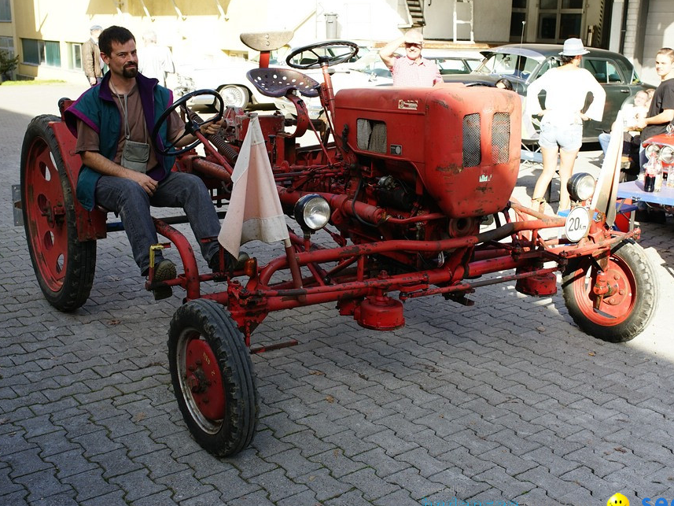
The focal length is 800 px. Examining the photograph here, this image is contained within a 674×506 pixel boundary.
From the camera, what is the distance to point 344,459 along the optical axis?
11.7ft

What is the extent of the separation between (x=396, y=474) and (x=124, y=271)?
3.55m

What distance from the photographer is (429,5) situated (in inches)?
879

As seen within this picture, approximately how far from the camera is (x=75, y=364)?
455 cm

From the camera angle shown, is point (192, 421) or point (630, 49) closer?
point (192, 421)

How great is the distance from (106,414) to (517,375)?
2.18 metres

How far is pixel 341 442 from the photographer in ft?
12.2

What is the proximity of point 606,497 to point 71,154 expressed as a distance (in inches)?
135

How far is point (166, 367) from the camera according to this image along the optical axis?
4.55m

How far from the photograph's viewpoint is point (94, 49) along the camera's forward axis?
12.7 metres

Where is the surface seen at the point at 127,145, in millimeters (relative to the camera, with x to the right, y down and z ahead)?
(-1162, -595, 4497)

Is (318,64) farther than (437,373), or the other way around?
(318,64)

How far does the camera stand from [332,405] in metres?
4.08

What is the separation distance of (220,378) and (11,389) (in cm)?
141

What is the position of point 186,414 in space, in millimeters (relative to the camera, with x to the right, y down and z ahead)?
(-686, 737, 3704)

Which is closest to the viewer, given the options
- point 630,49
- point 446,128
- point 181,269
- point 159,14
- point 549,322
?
point 446,128

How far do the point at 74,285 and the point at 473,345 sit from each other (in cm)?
249

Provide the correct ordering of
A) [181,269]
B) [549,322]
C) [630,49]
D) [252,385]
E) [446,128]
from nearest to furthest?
[252,385] → [446,128] → [549,322] → [181,269] → [630,49]

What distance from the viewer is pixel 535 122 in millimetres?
11090

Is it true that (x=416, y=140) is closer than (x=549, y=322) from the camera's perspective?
Yes

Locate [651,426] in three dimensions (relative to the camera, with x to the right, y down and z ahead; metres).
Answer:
(1.52, 0.84, 3.84)

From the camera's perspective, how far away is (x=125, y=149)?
450 cm

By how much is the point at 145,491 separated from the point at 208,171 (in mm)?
2395
